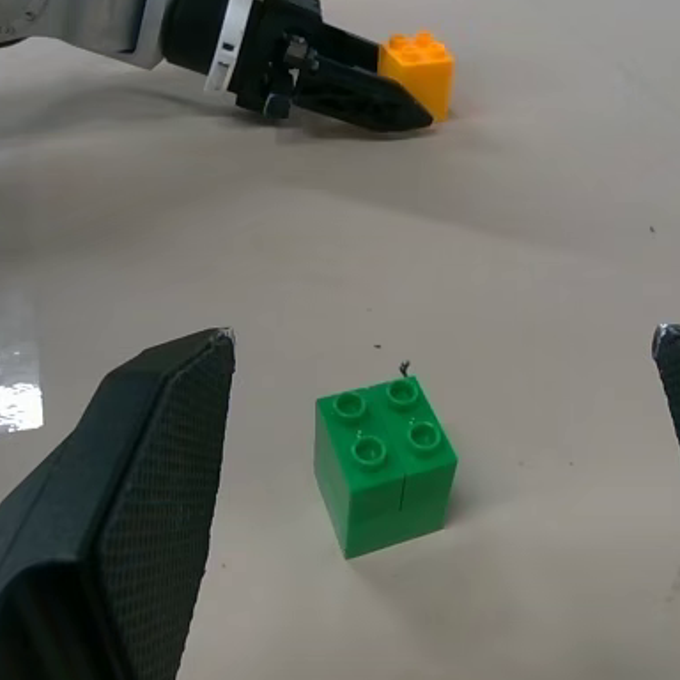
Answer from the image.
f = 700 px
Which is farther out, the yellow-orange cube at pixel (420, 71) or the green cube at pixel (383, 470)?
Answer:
the yellow-orange cube
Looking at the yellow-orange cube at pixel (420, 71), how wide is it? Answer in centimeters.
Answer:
4.2 cm
